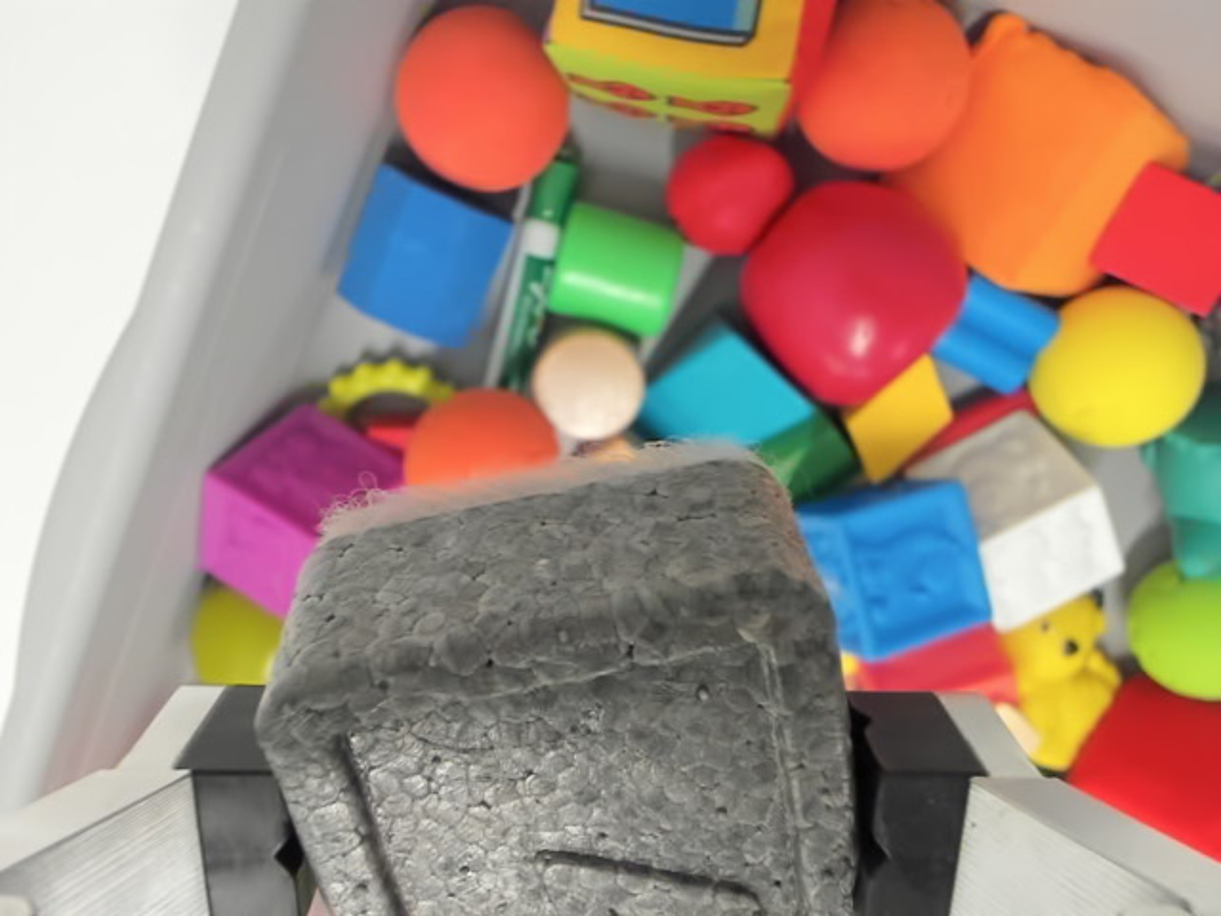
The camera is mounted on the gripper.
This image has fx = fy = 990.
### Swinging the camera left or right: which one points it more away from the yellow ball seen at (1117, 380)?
Left.

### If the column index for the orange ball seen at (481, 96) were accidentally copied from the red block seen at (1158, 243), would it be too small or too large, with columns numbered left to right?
Too large.

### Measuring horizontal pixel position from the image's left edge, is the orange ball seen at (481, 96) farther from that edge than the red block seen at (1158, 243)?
No.

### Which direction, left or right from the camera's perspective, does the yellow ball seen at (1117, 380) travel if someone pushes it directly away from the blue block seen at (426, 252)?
Right.

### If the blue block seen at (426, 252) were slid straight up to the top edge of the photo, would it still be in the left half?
Yes.

